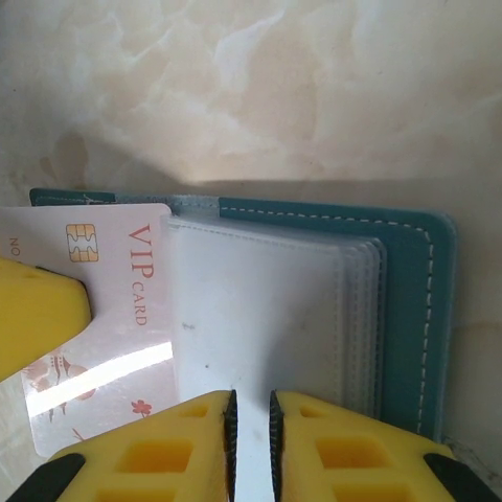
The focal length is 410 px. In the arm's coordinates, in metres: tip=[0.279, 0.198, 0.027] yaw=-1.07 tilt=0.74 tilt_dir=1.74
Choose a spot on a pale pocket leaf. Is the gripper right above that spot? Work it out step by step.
Pale pocket leaf: at (264, 314)
Spot straight below the gripper: (265, 404)
Offset right in the image ≈ 0.000 m
Offset up in the image ≈ 0.023 m
Image right, in the arm's axes = (cos(yaw), sin(yaw)) = (cos(-1.07), sin(-1.07)) = (0.480, -0.877)
Image up, in the arm's axes = (-sin(yaw), cos(yaw)) = (0.877, 0.480)
Move = offset right × image right + offset up × image up = 0.000 × (0.480, -0.877) + 0.023 × (0.877, 0.480) = (0.020, 0.011) m
Target = tip + move = (0.279, 0.198) + (0.020, 0.011) = (0.299, 0.209) m
Length of the move = √(0.020² + 0.011²) = 0.023 m
Lined up (within 0.02 m)? 0.023 ≥ 0.02, so no
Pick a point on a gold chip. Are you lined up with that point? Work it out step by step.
Gold chip: at (83, 243)
Spot straight below the gripper: (265, 404)
Offset right in the image ≈ -0.060 m
Offset up in the image ≈ 0.032 m
Image right, in the arm's axes = (cos(yaw), sin(yaw)) = (cos(-1.07), sin(-1.07)) = (0.480, -0.877)
Image up, in the arm's axes = (-sin(yaw), cos(yaw)) = (0.877, 0.480)
Move = offset right × image right + offset up × image up = -0.060 × (0.480, -0.877) + 0.032 × (0.877, 0.480) = (-0.001, 0.068) m
Target = tip + move = (0.279, 0.198) + (-0.001, 0.068) = (0.278, 0.266) m
Length of the move = √((-0.001)² + 0.068²) = 0.068 m
Lined up (within 0.02 m)? 0.068 ≥ 0.02, so no
